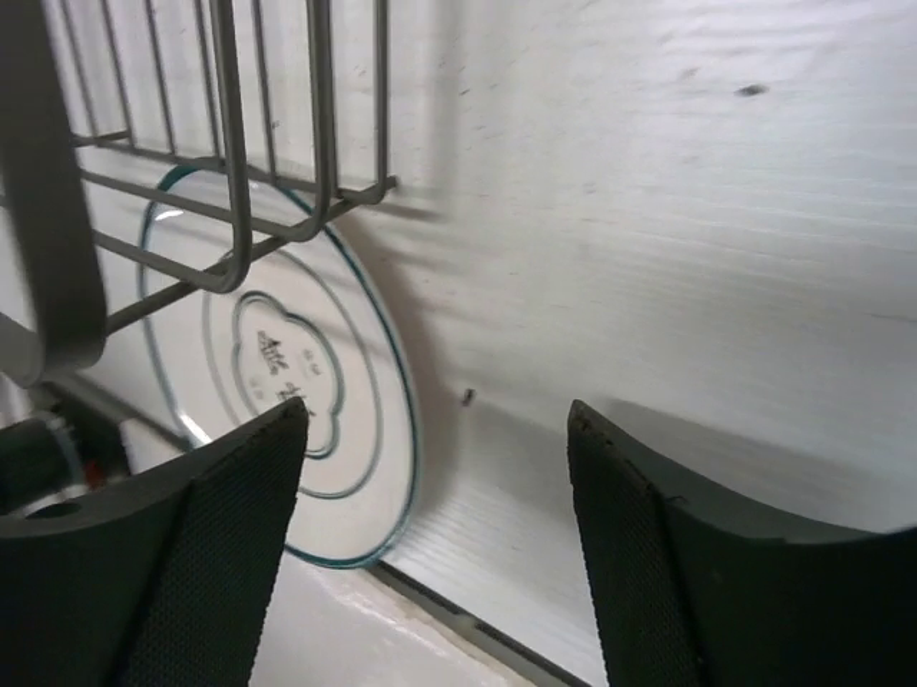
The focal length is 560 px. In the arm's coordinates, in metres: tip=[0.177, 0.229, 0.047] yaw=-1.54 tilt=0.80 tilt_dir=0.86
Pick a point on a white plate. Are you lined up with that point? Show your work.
White plate: at (304, 329)
Where the gripper would land if lowered straight down: (514, 367)
Error right in the image ≈ -0.097 m
Error up in the image ≈ -0.007 m, after correcting for the viewing angle (in raw pixels, the point is above the landing spot)
Image right, in the arm's axes = (cos(yaw), sin(yaw)) = (cos(-1.54), sin(-1.54)) = (0.031, -1.000)
Image up, in the arm's axes = (-sin(yaw), cos(yaw)) = (1.000, 0.031)
Move = error right · image right + error up · image up = -0.097 · (0.031, -1.000) + (-0.007) · (1.000, 0.031) = (-0.010, 0.097) m
Goal = tip + move = (0.177, 0.229) + (-0.010, 0.097) = (0.167, 0.326) m
Distance to move = √((-0.010)² + 0.097²) = 0.098 m
Lined up (within 0.02 m)? 0.098 ≥ 0.02, so no
